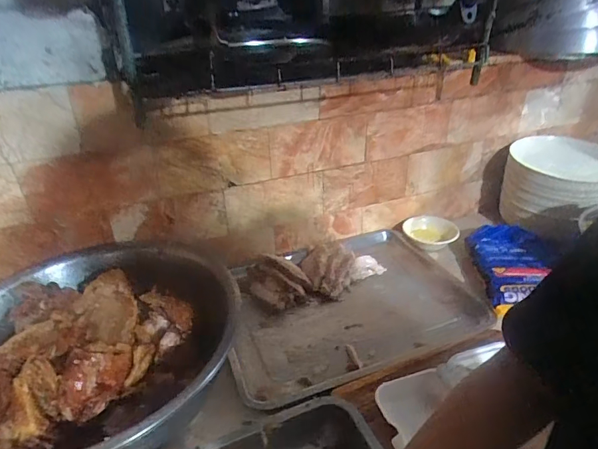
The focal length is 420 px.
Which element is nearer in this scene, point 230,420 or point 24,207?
point 230,420

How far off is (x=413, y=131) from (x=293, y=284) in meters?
0.402

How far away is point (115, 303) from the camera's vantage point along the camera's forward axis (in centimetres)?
60.8

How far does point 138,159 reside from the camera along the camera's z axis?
692 millimetres

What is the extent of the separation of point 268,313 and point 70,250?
36.1cm

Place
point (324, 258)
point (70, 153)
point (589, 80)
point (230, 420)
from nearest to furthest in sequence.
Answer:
1. point (230, 420)
2. point (70, 153)
3. point (324, 258)
4. point (589, 80)

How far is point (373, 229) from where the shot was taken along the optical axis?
965mm

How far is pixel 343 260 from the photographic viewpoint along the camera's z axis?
2.751 feet

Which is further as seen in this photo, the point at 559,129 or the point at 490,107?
the point at 559,129

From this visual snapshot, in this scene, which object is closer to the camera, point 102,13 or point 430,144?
point 102,13

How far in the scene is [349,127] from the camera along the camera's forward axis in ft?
2.639

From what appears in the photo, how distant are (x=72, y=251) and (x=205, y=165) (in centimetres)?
27.4

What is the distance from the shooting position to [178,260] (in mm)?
744

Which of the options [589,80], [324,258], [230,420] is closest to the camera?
[230,420]

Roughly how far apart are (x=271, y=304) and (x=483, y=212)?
1.955 feet

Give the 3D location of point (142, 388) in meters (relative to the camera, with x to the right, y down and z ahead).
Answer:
(-0.206, 0.216, 0.554)

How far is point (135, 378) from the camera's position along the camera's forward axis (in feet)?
1.847

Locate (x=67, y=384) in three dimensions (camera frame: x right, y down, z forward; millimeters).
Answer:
(-275, 190, 499)

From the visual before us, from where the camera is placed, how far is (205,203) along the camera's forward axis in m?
0.778

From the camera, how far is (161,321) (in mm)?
685

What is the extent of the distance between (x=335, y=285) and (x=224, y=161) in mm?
308

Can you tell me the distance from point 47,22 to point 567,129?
1072mm

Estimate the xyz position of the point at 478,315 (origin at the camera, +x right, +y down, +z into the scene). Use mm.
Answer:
(301, 152, 706)
